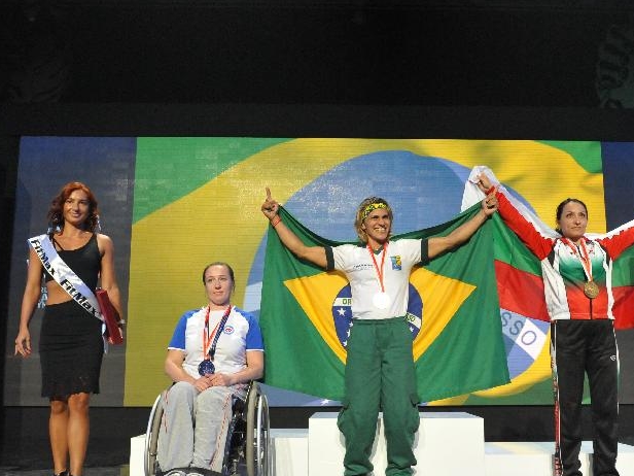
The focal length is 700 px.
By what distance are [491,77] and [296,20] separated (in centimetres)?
176

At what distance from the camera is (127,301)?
592cm

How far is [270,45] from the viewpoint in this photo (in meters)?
6.16

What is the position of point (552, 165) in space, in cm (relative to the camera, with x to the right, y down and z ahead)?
(205, -63, 595)

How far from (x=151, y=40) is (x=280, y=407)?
3.33 meters

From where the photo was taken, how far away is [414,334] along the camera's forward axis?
3727 millimetres

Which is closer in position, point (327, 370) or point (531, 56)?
point (327, 370)

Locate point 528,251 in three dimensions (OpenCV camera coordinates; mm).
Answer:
(1144, 74, 3692)

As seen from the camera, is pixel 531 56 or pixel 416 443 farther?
pixel 531 56

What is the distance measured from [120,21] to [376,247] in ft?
12.5

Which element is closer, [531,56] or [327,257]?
[327,257]

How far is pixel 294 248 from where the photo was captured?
3.65 m

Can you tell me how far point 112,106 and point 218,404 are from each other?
4101mm

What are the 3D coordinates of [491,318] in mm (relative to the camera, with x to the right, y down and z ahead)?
(939, 435, 3676)

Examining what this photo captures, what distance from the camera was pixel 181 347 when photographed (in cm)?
332

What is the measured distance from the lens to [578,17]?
594 centimetres

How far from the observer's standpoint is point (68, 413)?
3324 mm

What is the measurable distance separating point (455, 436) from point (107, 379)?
3.43 metres

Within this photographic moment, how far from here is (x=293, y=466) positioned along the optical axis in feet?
11.4

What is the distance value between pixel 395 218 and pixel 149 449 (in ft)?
11.8

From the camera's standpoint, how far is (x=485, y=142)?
6.03 metres
